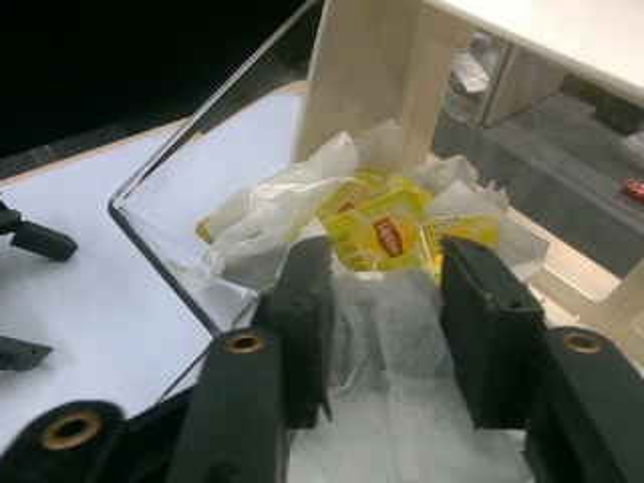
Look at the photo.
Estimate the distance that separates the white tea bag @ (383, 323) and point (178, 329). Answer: Roughly 0.267 m
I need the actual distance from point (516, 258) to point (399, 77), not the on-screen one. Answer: Roughly 0.099 m
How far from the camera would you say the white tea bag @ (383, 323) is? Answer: Roughly 0.088 m
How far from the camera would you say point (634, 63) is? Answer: Roughly 0.096 m
